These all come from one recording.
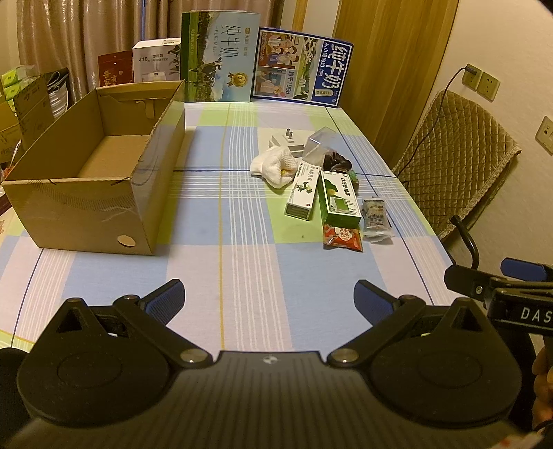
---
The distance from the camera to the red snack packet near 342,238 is 368 millimeters.
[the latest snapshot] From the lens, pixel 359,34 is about 672 millimeters away.
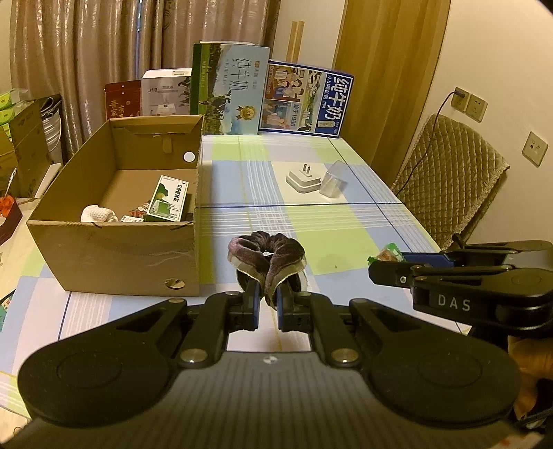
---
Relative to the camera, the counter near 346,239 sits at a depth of 464 millimeters.
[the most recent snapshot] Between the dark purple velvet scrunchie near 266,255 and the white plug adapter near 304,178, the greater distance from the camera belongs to the white plug adapter.
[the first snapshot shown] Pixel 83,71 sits 1132 millimeters from the camera.
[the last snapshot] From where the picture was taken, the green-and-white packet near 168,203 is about 406 millimeters away.
